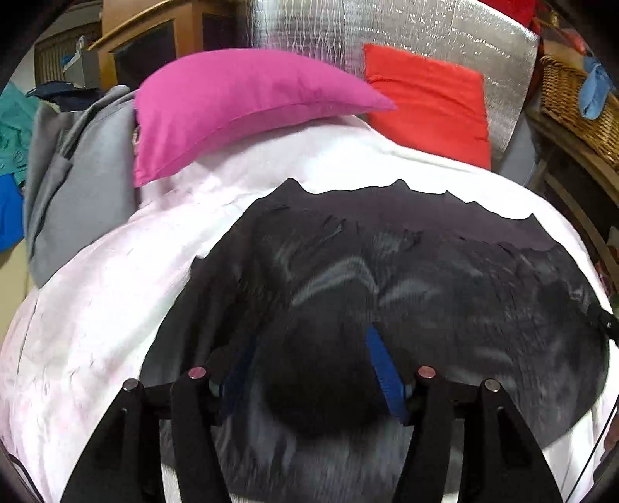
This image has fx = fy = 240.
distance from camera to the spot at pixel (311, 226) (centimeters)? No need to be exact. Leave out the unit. 21
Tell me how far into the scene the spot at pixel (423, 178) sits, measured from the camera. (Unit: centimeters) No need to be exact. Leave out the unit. 36
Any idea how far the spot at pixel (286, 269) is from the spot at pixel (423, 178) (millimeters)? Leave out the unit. 325
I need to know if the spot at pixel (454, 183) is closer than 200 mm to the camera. no
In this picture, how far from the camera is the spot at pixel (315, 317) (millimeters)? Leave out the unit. 157
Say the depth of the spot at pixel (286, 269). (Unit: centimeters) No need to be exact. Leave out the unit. 18
